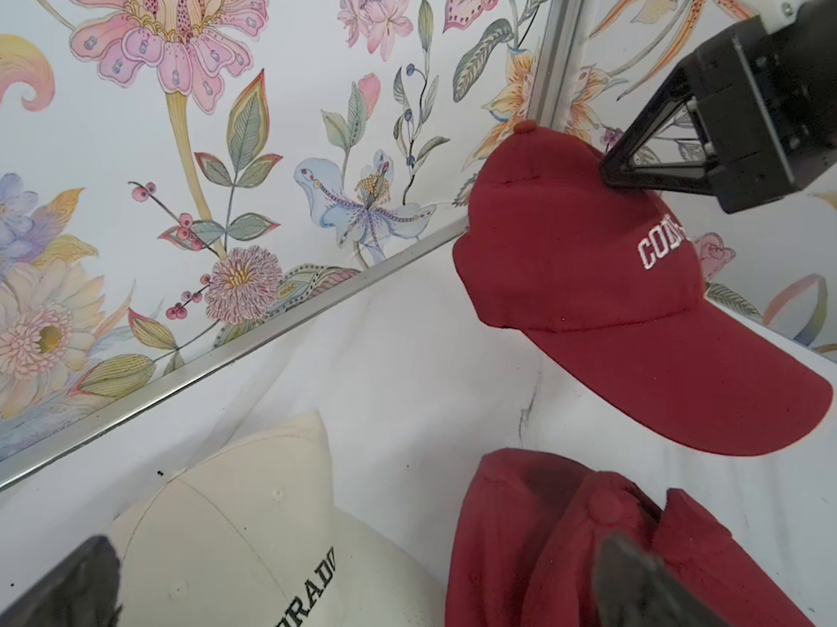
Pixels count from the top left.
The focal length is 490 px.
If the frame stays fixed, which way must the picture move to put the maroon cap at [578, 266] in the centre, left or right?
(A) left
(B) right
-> A
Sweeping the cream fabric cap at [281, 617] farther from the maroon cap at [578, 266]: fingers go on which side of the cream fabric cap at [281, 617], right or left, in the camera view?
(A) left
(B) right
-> B
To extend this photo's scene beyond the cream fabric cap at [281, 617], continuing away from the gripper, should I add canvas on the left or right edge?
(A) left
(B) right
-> A
